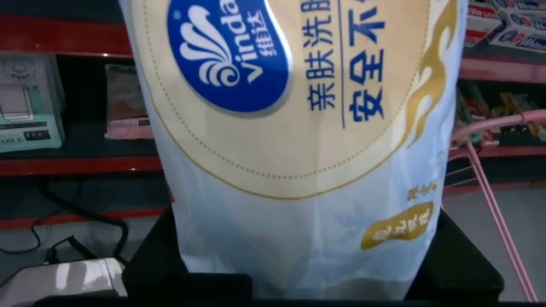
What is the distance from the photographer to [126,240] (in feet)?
3.43

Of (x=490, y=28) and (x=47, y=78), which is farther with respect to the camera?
(x=47, y=78)

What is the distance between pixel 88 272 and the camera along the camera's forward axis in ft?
2.84

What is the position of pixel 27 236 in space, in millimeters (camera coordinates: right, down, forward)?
(-832, 290, 966)

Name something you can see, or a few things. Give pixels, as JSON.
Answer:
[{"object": "blue round emblem", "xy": [231, 58]}]

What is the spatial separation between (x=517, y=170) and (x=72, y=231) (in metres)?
2.07

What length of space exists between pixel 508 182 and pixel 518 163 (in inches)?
5.09

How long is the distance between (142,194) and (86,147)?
40.9 centimetres

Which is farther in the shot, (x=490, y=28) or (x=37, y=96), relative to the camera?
(x=37, y=96)

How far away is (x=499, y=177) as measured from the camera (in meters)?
1.41

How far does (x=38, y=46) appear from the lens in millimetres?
321

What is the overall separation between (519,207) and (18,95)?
6.929 ft

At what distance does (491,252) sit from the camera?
1.33 meters

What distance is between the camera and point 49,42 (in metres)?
0.32

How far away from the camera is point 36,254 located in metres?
0.97

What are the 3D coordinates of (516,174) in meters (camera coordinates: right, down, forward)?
(1.295, 0.115, 1.451)

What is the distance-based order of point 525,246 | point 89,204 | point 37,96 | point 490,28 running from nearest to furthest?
point 490,28 → point 37,96 → point 89,204 → point 525,246

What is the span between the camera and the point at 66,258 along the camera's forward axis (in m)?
0.97
